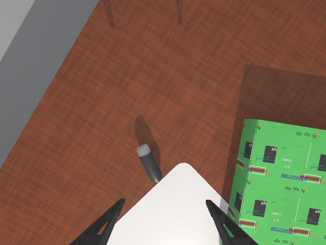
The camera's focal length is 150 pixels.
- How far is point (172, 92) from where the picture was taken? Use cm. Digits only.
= 21
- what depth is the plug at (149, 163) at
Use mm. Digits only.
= 196
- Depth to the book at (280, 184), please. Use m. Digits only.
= 0.19
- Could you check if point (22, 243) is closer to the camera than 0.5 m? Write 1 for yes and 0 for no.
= 1
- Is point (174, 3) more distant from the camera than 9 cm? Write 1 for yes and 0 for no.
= 1
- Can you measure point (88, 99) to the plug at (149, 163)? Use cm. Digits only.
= 12
